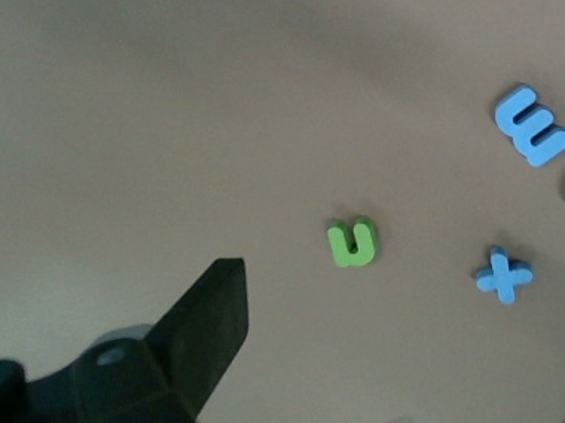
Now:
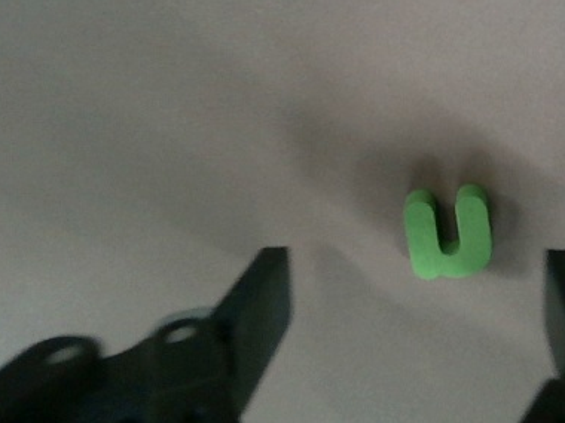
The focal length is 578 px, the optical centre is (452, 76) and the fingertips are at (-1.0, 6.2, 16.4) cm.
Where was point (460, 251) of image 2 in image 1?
[358, 252]
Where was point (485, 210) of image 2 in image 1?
[368, 230]
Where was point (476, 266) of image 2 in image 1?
[367, 259]
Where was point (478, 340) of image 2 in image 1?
[374, 299]
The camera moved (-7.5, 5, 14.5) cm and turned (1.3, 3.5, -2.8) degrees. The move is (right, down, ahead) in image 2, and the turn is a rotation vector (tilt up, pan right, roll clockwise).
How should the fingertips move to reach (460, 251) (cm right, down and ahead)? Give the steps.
Match in image 1: (358, 252)
Lens distortion: small
With the camera's turn undone = (358, 252) rotated by (-1.3, -3.5, 2.8) degrees = (312, 263)
Parallax in x = 312 - 460 = -148 px
Pixels from centre = 312 - 452 = -140 px
Depth = (focal length * move right - pixels from centre * move ahead) / parallax = (578 * (-7.5) - (-140) * 14.5) / (-148) = (-4335 - (-2030)) / (-148) = -2305 / (-148) = 15.6 cm
Right of the camera = (x - centre x) * depth / focal length = (460 - 452) * 15.6 / 578 = 0.2 cm
Down from the camera = (y - centre y) * depth / focal length = (251 - 76) * 15.6 / 578 = 4.7 cm
From the fingertips = (right, down, depth) - fingertips = (0.2, 4.7, 15.6) - (-1.0, 6.2, 16.4) = (1.2, -1.5, -0.8) cm
If I closed now, would that point be between the fingertips? maybe
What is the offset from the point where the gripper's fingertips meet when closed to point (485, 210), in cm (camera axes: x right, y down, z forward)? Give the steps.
Match in image 1: (368, 230)
Lens distortion: small
With the camera's turn undone = (368, 230) rotated by (-1.3, -3.5, 2.8) degrees = (323, 241)
Parallax in x = 323 - 485 = -162 px
Pixels from centre = 323 - 452 = -129 px
Depth = (focal length * move right - pixels from centre * move ahead) / parallax = (578 * (-7.5) - (-129) * 14.5) / (-162) = (-4335 - (-1870.5)) / (-162) = -2464.5 / (-162) = 15.2 cm
Right of the camera = (x - centre x) * depth / focal length = (485 - 452) * 15.2 / 578 = 0.9 cm
Down from the camera = (y - centre y) * depth / focal length = (210 - 76) * 15.2 / 578 = 3.5 cm
From the fingertips = (right, down, depth) - fingertips = (0.9, 3.5, 15.2) - (-1.0, 6.2, 16.4) = (1.9, -2.7, -1.2) cm
If I closed now, would that point be between the fingertips? no
